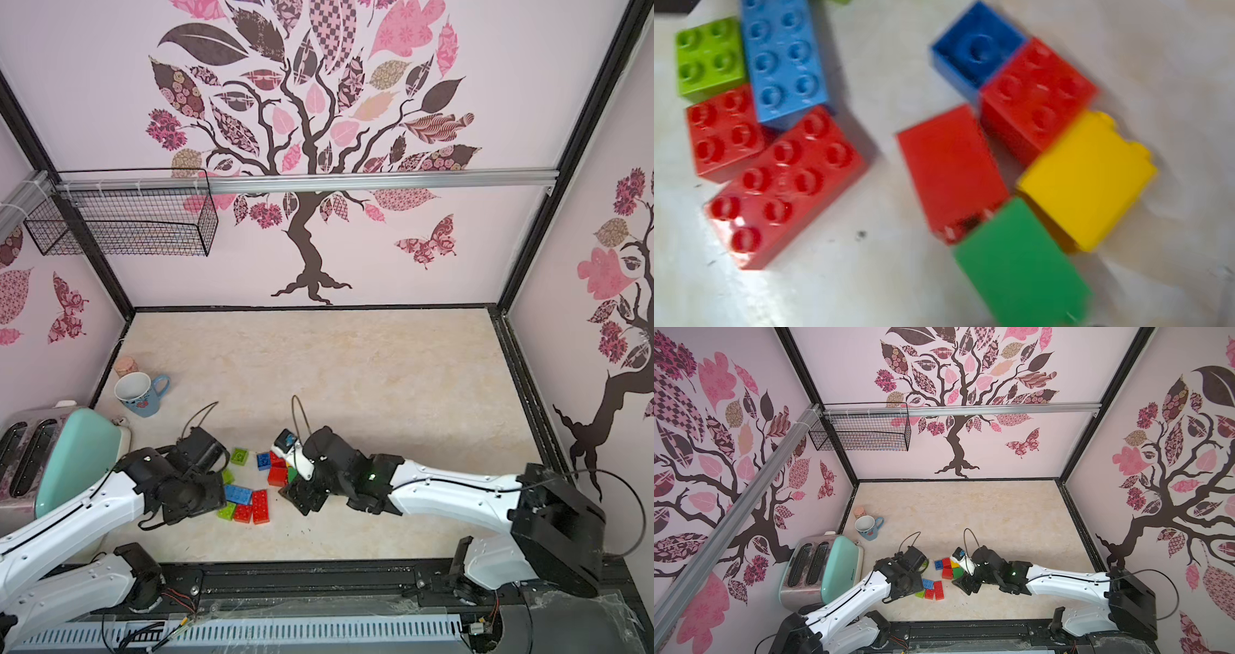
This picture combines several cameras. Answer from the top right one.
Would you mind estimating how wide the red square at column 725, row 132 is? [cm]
Around 3.0 cm
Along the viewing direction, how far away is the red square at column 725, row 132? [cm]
Around 20.4 cm
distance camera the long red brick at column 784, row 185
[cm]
Around 19.3 cm
